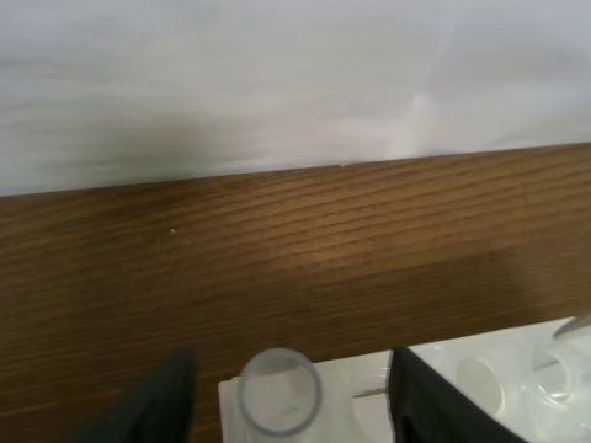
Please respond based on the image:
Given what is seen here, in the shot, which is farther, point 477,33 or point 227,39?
point 477,33

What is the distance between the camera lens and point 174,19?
16.8cm

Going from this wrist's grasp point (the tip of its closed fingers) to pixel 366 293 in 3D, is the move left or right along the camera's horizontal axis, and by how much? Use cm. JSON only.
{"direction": "right", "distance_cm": 4.2}

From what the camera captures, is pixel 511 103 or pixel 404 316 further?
pixel 511 103

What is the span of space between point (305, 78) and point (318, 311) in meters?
0.126

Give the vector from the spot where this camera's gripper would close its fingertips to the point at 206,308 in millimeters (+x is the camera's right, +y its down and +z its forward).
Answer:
(-47, 11, 120)

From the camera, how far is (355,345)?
213 millimetres

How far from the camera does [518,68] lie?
229 millimetres

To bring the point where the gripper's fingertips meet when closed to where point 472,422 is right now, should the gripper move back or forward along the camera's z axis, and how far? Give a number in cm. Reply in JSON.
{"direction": "back", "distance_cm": 3.5}

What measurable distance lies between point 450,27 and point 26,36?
193 millimetres

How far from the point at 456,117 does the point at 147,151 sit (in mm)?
194

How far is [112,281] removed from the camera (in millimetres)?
219

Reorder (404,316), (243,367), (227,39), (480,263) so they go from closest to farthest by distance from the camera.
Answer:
(227,39) < (243,367) < (404,316) < (480,263)

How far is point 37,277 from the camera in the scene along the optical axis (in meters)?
0.216

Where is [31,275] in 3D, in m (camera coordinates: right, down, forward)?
(-0.146, 0.030, 0.217)

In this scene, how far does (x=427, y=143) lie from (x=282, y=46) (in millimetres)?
132

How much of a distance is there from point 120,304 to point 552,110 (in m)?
0.298

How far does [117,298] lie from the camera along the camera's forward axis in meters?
0.215

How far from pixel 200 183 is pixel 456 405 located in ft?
0.715

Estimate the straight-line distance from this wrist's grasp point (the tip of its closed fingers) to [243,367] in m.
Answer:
0.115

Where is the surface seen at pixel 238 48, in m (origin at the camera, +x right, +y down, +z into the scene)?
(-0.027, -0.081, 0.186)

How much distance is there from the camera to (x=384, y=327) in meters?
0.219

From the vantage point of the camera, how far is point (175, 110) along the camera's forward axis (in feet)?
0.692

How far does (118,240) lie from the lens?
232mm

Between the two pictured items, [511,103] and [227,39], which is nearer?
[227,39]

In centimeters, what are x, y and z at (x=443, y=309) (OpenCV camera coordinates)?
(8.5, 5.0, 22.8)

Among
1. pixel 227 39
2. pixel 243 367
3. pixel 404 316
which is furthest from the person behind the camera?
pixel 404 316
